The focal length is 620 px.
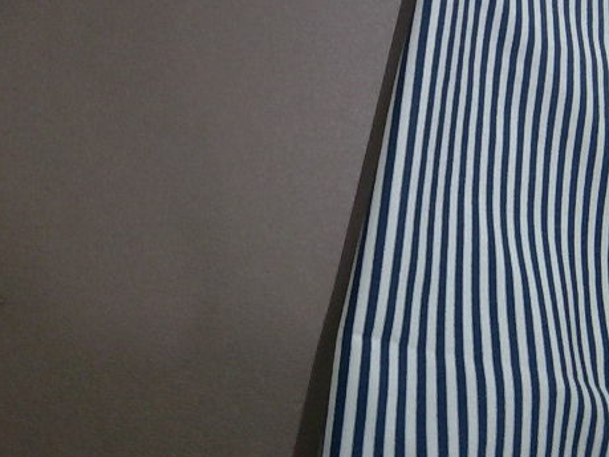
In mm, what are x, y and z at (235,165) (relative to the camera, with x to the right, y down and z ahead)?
(-21, -20, 194)

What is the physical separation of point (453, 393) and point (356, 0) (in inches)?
5.55

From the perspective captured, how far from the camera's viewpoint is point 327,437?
18.3 centimetres

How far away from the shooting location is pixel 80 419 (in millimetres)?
166

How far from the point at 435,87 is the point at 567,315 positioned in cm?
9.5

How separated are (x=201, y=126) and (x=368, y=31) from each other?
0.07 metres

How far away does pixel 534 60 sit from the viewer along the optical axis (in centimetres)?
23.8

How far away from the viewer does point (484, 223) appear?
215mm

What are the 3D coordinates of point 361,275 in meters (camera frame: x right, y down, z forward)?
(0.018, 0.015, 0.198)

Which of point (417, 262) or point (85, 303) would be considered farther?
point (417, 262)

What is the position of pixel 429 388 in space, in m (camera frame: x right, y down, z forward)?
(0.039, 0.051, 0.194)

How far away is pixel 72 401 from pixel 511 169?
164 mm

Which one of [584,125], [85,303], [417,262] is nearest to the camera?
[85,303]

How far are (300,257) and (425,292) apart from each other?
0.143 feet

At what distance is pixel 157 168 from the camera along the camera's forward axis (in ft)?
0.61

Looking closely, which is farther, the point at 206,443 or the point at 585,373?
the point at 585,373

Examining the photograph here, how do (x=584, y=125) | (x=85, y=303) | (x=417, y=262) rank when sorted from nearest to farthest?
1. (x=85, y=303)
2. (x=417, y=262)
3. (x=584, y=125)

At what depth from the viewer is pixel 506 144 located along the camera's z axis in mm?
226

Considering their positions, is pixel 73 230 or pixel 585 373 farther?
pixel 585 373

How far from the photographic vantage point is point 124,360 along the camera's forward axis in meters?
0.17

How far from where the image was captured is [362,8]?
8.76 inches

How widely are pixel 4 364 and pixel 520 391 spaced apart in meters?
0.15

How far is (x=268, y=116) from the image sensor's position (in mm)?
201
